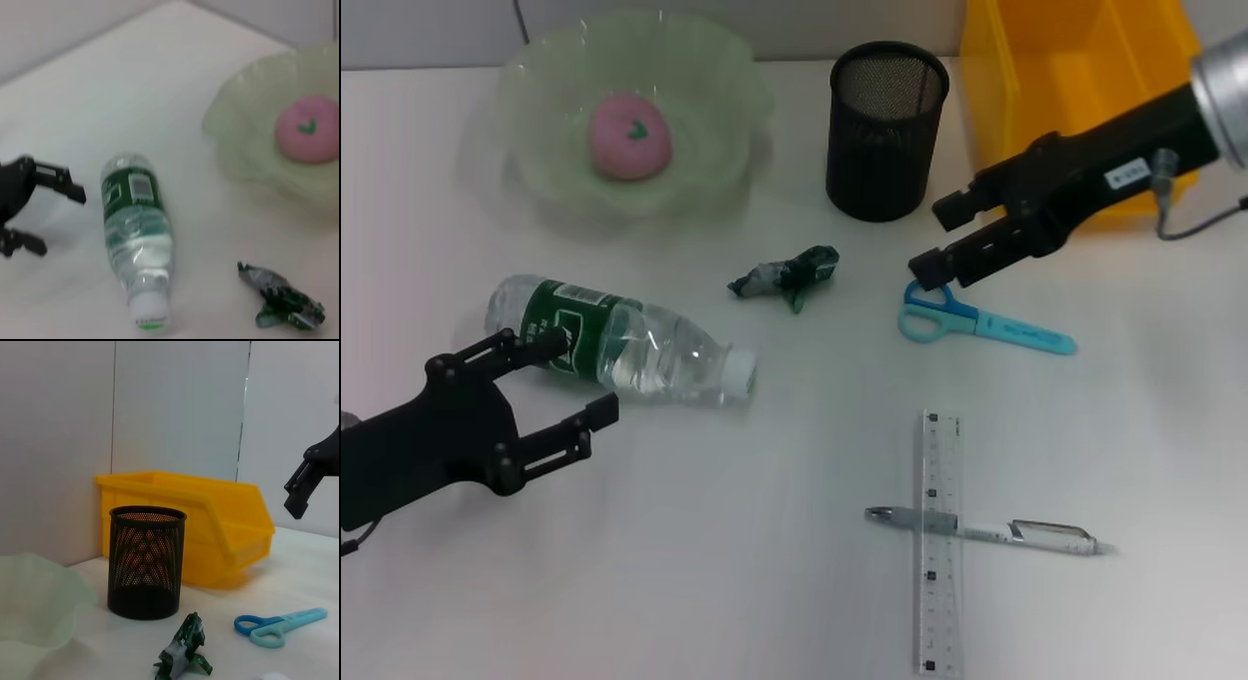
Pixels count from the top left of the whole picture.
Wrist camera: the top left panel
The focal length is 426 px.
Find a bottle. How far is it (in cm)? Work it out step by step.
Position in the image: (137, 236)
Endpoints: (106, 244), (173, 239)
Span in pixels = √((173 − 106)² + (244 − 239)²) = 67 px
True span ≈ 5.9 cm
Distance from the camera = focal length × true span / span in pixels = 426 × 5.9 / 67 = 37.5 cm
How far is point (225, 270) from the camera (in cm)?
36.9
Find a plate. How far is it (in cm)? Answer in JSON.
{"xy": [240, 135], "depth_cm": 44.2}
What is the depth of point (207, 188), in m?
0.44
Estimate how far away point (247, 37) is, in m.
0.63
